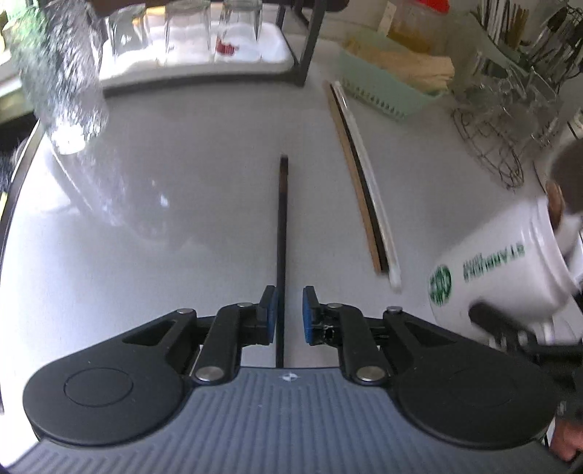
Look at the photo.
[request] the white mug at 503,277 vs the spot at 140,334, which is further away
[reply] The white mug at 503,277
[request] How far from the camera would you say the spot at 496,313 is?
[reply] 13.5 centimeters
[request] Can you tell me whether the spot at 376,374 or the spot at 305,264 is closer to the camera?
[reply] The spot at 376,374
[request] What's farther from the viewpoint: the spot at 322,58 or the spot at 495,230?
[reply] The spot at 322,58
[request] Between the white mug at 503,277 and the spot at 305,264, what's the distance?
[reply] 14.0 centimeters
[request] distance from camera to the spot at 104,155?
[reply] 20.7 centimeters
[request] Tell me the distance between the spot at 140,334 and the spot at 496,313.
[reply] 19.3 centimeters
